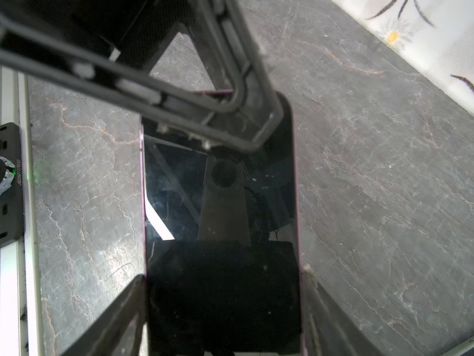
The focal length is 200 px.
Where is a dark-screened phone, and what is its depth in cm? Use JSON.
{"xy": [219, 217], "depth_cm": 9.1}
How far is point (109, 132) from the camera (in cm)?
34.9
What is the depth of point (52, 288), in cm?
25.1
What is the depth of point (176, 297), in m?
0.088
